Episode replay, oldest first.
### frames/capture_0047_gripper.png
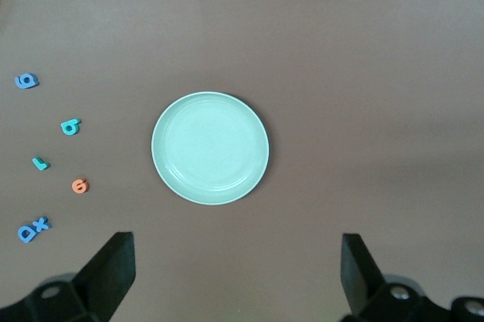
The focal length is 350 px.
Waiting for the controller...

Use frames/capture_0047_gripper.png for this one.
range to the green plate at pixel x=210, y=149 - 61.3 cm
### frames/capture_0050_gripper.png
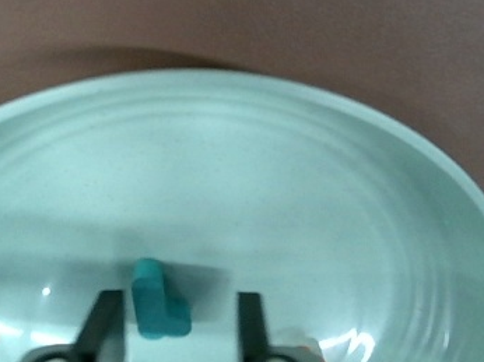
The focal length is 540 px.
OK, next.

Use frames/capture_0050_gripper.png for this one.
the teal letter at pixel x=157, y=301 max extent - 2.3 cm
